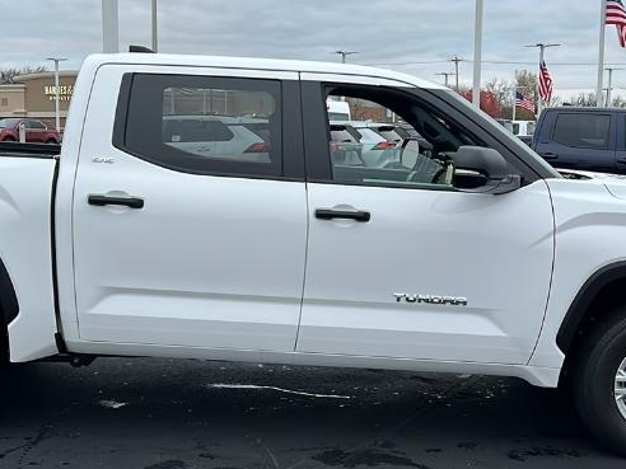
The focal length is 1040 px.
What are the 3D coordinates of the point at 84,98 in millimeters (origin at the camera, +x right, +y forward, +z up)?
(-1168, 5318, 695)

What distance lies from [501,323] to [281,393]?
1741 mm

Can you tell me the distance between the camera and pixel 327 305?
5174 millimetres

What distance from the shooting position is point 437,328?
5171 mm

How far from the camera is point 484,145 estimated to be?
538 centimetres

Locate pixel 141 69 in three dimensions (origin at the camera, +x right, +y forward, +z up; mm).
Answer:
(-879, 5363, 848)

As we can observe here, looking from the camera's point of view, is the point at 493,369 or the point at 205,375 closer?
the point at 493,369

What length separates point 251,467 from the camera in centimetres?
499

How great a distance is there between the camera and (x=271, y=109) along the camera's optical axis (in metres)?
5.31

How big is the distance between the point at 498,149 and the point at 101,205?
2.01 metres

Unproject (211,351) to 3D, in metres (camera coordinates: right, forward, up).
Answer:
(-0.51, 5.21, -0.59)

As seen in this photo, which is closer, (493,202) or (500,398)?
(493,202)

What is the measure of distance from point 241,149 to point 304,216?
0.49m

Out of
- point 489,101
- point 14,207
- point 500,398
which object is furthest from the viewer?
point 489,101

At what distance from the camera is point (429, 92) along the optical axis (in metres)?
5.42

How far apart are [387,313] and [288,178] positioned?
0.83 m

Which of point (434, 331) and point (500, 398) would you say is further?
point (500, 398)

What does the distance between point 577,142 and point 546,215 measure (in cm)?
932

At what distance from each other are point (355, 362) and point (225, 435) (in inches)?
33.2

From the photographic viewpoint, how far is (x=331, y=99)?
5465mm

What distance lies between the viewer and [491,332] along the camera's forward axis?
17.0ft

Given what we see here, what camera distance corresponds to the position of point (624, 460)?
209 inches

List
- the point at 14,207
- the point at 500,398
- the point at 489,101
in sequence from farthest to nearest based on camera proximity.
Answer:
the point at 489,101
the point at 500,398
the point at 14,207
